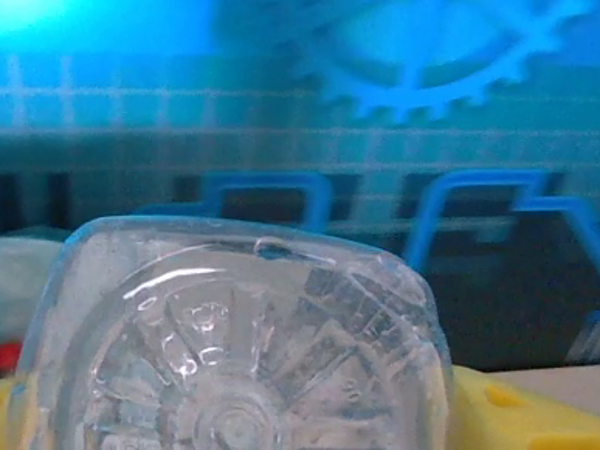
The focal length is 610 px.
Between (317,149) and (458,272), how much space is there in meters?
0.237

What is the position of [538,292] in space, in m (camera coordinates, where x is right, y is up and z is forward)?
(0.268, -0.075, 0.729)

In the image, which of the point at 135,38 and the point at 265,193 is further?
the point at 265,193

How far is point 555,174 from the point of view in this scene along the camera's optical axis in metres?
0.623

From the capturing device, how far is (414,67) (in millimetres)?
511

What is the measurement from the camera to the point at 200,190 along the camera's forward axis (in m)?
0.530

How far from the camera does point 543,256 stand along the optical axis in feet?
2.278

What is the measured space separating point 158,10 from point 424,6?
208 mm

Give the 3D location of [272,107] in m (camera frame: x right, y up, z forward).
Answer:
(-0.024, 0.097, 0.498)

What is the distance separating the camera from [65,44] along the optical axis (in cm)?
42.0

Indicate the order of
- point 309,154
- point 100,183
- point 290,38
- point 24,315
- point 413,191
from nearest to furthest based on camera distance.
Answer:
1. point 24,315
2. point 290,38
3. point 100,183
4. point 309,154
5. point 413,191

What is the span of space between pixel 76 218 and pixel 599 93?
0.483 metres

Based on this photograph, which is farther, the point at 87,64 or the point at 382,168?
the point at 382,168

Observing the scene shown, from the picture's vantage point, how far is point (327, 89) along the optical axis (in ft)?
1.646

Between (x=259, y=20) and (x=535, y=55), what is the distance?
0.244 meters

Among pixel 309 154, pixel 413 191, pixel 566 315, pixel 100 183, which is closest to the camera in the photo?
pixel 100 183

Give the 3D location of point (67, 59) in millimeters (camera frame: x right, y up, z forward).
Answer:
(-173, 123, 427)

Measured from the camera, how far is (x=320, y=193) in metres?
0.566

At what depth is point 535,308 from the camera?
0.743 m

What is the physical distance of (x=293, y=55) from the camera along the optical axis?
0.475 meters

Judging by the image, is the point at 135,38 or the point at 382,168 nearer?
the point at 135,38

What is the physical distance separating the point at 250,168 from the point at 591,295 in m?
0.462

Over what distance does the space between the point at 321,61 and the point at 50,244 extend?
25.3 cm
